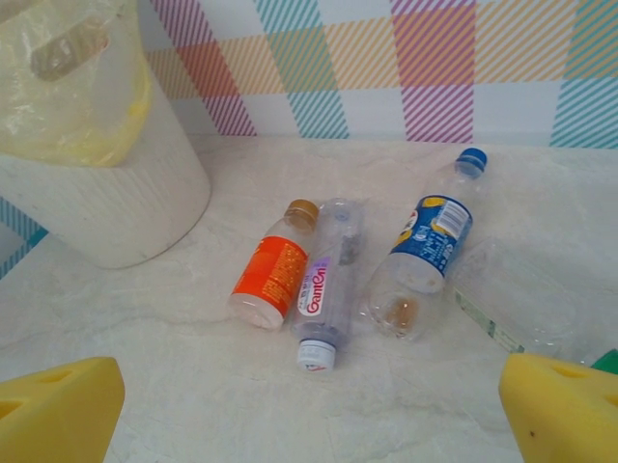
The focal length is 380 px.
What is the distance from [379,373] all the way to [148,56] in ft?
1.999

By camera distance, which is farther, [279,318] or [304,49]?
[304,49]

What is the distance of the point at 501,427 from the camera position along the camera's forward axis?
0.915 feet

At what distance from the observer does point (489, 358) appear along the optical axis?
313 mm

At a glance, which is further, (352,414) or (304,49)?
(304,49)

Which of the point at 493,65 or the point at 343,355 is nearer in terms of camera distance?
the point at 343,355

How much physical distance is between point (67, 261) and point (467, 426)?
1.913ft

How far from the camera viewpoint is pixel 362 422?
310mm

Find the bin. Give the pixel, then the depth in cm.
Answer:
(106,193), 42.9 cm

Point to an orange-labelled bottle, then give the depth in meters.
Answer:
(273, 277), 0.366 meters

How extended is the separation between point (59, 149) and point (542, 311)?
0.475 meters

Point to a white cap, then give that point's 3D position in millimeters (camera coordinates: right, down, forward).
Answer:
(317, 356), at (11, 103, 316)

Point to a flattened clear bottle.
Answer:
(517, 299)

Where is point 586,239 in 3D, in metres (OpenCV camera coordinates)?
(0.268, 0.007, 0.356)

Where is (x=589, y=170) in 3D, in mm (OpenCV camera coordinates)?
(310, -68, 408)

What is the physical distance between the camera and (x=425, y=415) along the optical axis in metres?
0.300

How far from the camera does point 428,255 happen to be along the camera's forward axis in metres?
0.331

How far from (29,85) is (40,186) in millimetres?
112

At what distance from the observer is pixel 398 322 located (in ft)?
1.051

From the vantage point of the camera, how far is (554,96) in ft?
1.364

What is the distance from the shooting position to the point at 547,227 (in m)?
0.378
